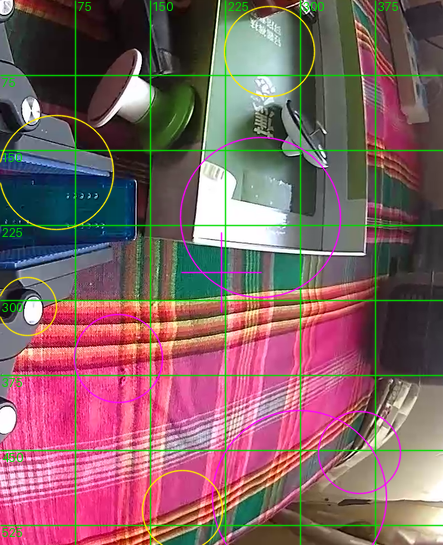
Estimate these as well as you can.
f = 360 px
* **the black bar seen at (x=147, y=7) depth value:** 4.4 inches
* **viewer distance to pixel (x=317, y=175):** 9.7 inches
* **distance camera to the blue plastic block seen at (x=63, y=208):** 4.1 inches
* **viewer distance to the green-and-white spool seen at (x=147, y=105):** 4.8 inches
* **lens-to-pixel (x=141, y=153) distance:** 5.9 inches
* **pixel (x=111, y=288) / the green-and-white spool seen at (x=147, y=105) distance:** 3.0 inches
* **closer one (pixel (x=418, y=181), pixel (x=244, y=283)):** pixel (x=244, y=283)
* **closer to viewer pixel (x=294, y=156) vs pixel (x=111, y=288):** pixel (x=111, y=288)
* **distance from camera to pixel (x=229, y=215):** 7.4 inches
